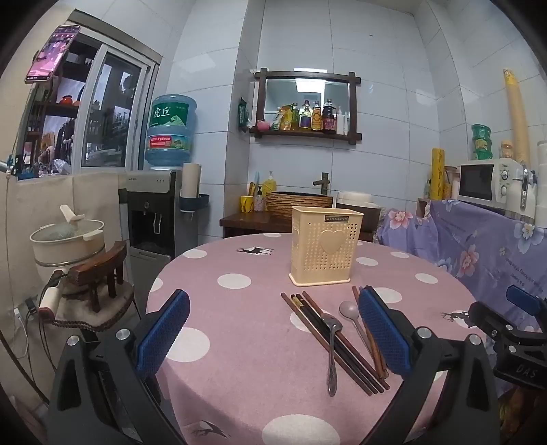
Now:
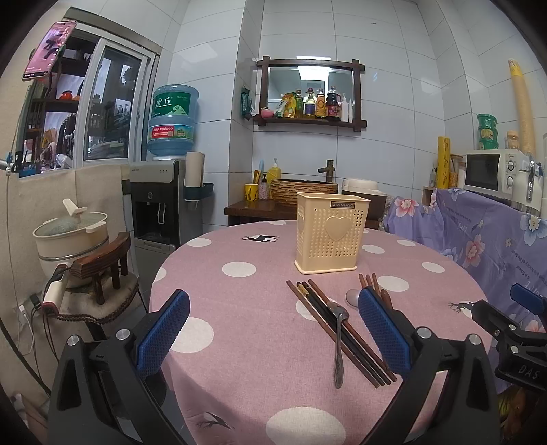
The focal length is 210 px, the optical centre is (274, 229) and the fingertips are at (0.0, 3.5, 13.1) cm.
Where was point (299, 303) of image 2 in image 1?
[293, 314]
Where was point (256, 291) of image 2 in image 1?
[251, 303]
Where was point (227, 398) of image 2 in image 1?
[223, 406]
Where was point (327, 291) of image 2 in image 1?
[320, 303]
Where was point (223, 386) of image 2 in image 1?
[220, 395]
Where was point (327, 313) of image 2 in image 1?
[321, 324]
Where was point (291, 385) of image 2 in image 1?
[286, 394]
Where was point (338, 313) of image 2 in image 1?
[332, 325]
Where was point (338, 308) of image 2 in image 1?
[332, 319]
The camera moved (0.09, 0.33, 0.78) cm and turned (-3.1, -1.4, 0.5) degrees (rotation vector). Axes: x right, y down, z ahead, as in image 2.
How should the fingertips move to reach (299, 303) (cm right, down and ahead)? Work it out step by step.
Same point in image 1: (293, 314)
Lens distortion: small
With the camera's turn undone = (293, 314) rotated by (3.1, 1.4, -0.5) degrees = (298, 301)
Parallax in y = 301 - 303 = -2 px, too small to triangulate
Estimated depth ≈ 31.9 cm
Right of the camera ≈ 4.0 cm
Down from the camera ≈ 11.6 cm
Offset = (right, down, depth) - fingertips = (4.0, 11.6, 31.9) - (0.0, 3.5, 13.1) = (4.0, 8.1, 18.8) cm
Would closing now pinch that exact spot? no
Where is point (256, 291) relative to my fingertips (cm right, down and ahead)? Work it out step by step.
Same point in image 1: (251, 303)
Lens distortion: small
With the camera's turn undone = (251, 303) rotated by (3.1, 1.4, -0.5) degrees = (257, 290)
Parallax in x = 257 - 256 = 1 px, too small to triangulate
Estimated depth ≈ 34.6 cm
Right of the camera ≈ -3.0 cm
Down from the camera ≈ 10.5 cm
Offset = (right, down, depth) - fingertips = (-3.0, 10.5, 34.6) - (0.0, 3.5, 13.1) = (-3.0, 7.0, 21.5) cm
Would closing now pinch that exact spot? no
